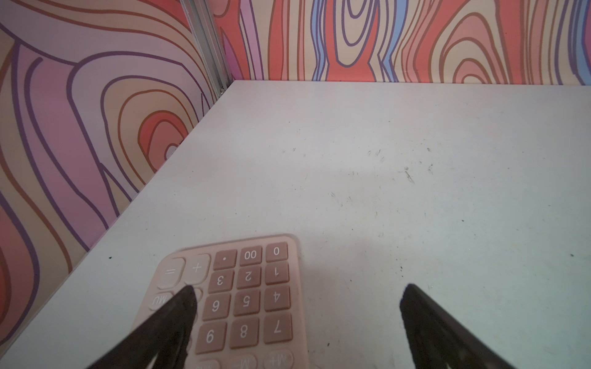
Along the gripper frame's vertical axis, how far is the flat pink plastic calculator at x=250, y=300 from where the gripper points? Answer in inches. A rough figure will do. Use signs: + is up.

-2

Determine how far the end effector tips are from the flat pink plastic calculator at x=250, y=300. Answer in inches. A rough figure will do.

3

